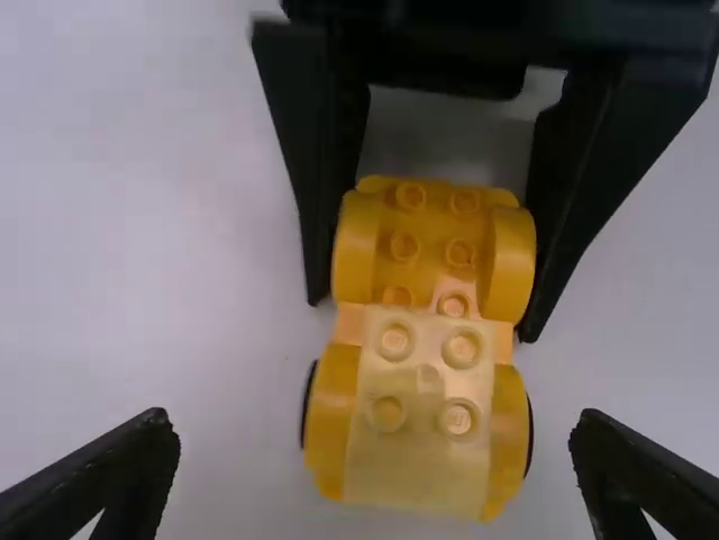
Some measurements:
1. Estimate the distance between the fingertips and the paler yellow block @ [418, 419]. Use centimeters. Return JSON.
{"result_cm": 1.6}
